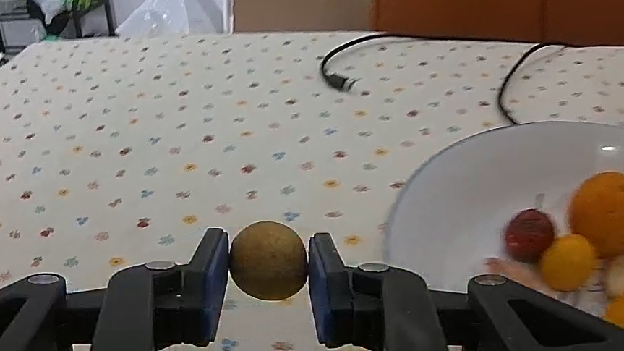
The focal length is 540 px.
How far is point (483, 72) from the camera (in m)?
0.419
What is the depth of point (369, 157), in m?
0.326
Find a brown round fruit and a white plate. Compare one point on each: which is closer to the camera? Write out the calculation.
Brown round fruit: pixel (266, 260), depth ≈ 12.0 cm
White plate: pixel (451, 215), depth ≈ 23.6 cm
Comparison: 12.0 < 23.6
Closer to the camera: brown round fruit
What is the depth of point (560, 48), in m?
0.454
